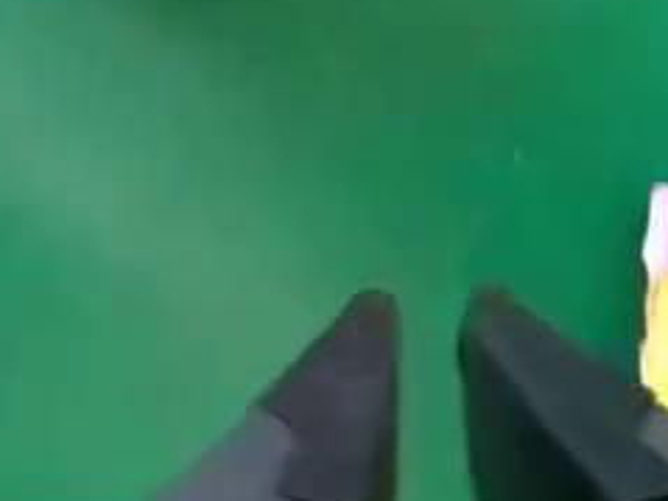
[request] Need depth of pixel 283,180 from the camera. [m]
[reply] Its depth is about 0.237 m.
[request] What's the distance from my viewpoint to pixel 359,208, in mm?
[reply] I'd say 231 mm.
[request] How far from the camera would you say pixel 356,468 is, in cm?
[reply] Close to 6.4 cm.
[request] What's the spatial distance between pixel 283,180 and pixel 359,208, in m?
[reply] Approximately 0.022 m.
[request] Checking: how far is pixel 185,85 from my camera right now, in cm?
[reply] The depth is 24.9 cm.
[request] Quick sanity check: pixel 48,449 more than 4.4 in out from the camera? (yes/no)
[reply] yes
